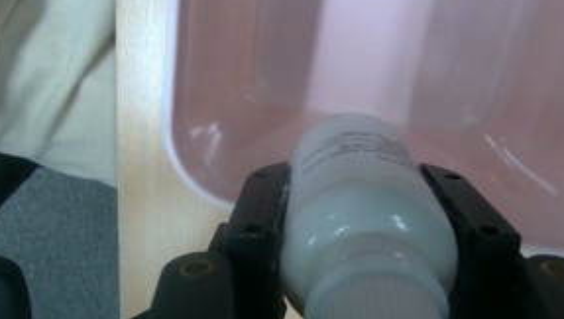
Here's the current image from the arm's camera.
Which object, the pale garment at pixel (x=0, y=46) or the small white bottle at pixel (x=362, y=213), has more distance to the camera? The pale garment
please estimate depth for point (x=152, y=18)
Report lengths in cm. 24 cm
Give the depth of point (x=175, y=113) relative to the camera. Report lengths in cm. 13 cm
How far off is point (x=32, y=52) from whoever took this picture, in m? 0.28 m
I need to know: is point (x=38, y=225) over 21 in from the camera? Yes
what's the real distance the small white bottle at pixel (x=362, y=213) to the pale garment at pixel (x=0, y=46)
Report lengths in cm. 29 cm
